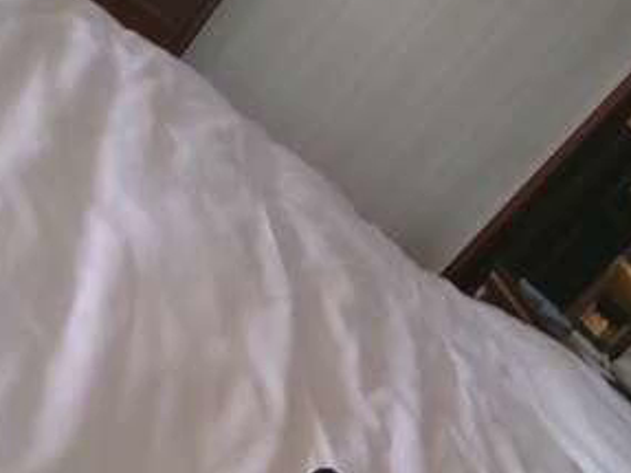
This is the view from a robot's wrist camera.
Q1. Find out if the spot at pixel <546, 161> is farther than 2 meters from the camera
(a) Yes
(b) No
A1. a

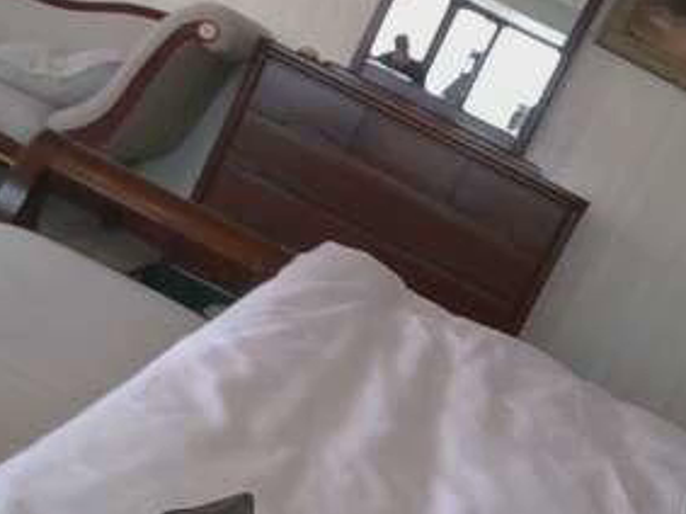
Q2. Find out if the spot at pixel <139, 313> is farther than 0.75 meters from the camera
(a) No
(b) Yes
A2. b

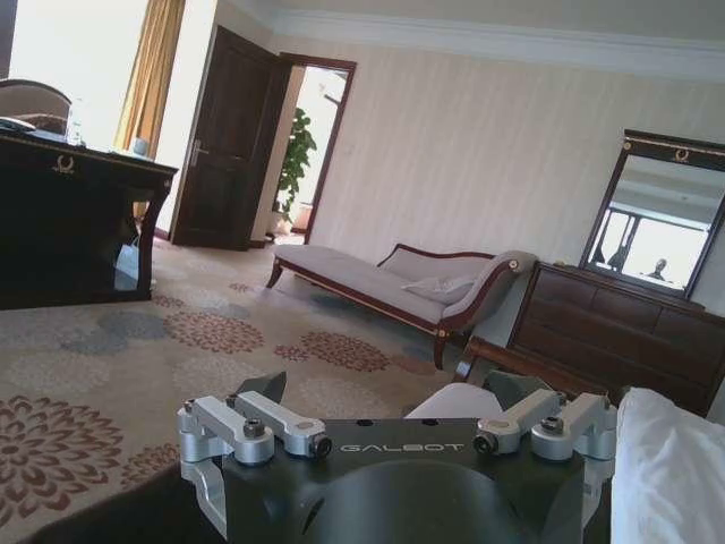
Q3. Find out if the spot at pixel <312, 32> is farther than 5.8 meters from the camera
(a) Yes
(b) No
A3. b

